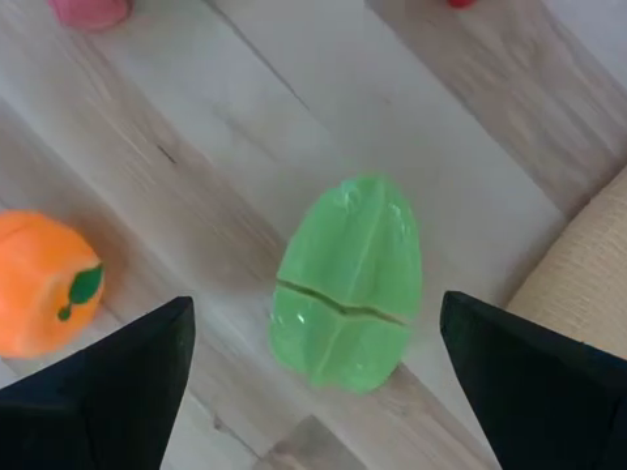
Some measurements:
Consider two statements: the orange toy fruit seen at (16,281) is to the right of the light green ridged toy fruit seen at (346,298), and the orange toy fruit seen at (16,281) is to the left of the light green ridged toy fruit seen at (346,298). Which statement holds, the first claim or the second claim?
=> The second claim.
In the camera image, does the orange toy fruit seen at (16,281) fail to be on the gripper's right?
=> Yes.
